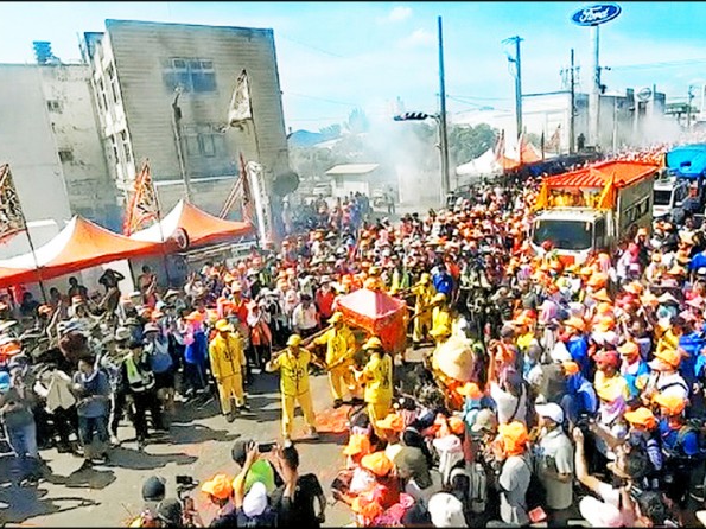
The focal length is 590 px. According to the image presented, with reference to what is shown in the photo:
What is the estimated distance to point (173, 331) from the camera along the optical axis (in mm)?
7210

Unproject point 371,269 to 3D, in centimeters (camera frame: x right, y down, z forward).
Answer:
(28, 8, 830)

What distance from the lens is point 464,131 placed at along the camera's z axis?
34193mm

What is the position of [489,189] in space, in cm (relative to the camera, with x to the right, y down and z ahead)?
(459, -253, 1945)

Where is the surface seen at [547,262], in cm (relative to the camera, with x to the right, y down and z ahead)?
(299, -3, 884)

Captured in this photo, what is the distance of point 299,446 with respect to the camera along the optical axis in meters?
6.02

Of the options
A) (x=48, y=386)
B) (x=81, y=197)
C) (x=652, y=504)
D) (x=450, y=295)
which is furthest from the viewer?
(x=81, y=197)

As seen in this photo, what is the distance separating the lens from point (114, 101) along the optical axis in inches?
718

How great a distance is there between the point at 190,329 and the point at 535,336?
4.00 metres

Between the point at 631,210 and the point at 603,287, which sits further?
the point at 631,210

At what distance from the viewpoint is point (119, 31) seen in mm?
14700

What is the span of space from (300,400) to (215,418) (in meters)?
1.47

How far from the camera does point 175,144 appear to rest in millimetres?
17544

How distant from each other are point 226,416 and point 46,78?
1720cm

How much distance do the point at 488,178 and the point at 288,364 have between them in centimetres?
1917

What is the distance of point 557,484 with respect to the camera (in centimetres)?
394

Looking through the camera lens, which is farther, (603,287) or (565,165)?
(565,165)

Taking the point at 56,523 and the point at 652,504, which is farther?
the point at 652,504

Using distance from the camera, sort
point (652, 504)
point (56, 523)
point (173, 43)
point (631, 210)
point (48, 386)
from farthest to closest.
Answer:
point (173, 43), point (631, 210), point (48, 386), point (652, 504), point (56, 523)

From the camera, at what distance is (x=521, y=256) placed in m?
9.80

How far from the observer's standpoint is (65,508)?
5353 millimetres

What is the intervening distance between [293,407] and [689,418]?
3.59 m

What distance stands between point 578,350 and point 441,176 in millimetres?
14860
